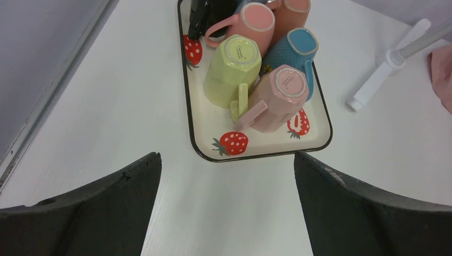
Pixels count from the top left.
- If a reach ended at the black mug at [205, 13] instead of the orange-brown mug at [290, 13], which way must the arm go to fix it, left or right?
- Right.
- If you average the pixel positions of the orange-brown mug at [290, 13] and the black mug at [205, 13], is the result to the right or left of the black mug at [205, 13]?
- Right.
